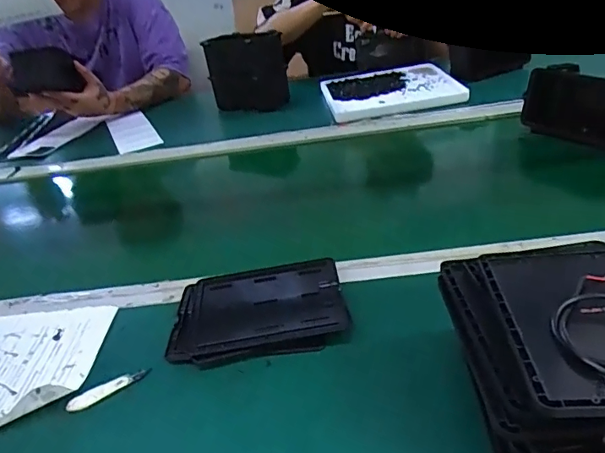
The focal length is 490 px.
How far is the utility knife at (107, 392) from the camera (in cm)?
47.9
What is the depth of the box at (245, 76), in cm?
115.2
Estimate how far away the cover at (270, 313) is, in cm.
53.9
